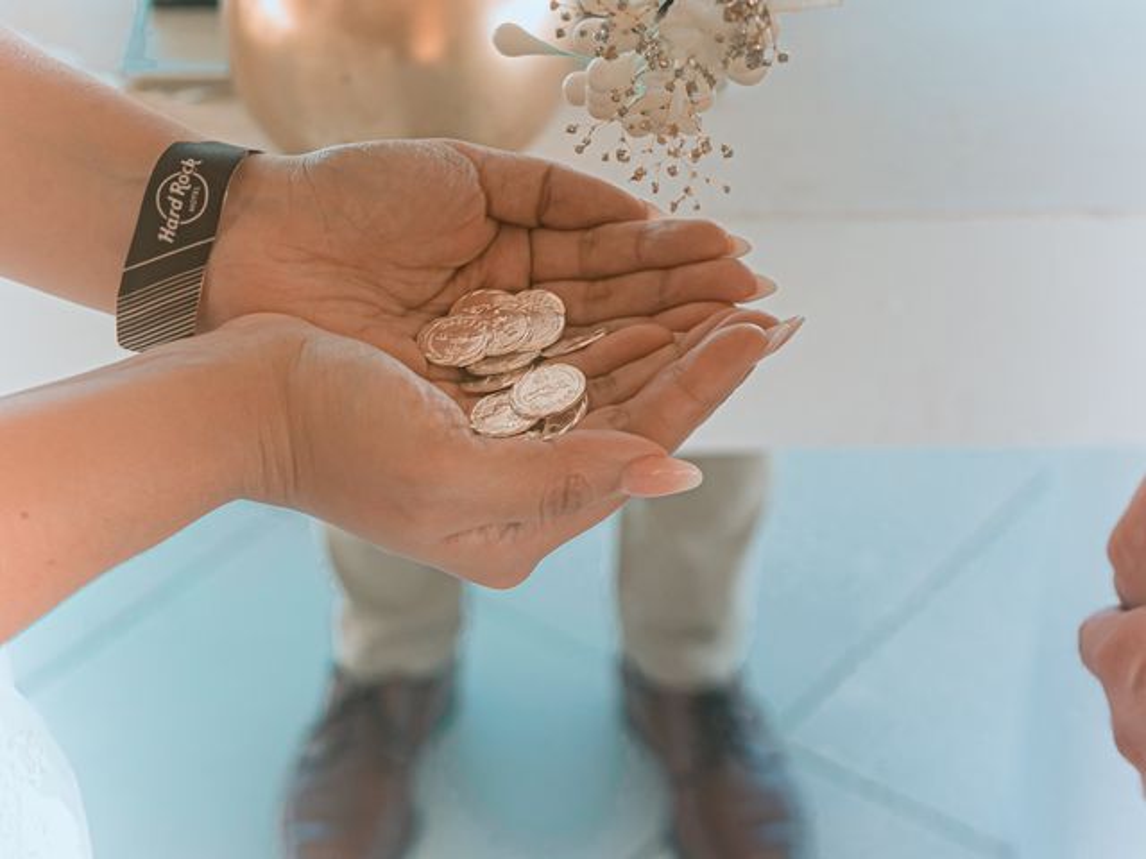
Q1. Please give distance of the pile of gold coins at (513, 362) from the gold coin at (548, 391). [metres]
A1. Around 0.017 metres

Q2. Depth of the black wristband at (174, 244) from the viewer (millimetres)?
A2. Around 605 millimetres

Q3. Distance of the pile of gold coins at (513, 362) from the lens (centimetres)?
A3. Around 59.3 centimetres

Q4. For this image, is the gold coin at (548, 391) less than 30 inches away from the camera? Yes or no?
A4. Yes

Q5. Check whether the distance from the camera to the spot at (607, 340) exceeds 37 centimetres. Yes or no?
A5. Yes

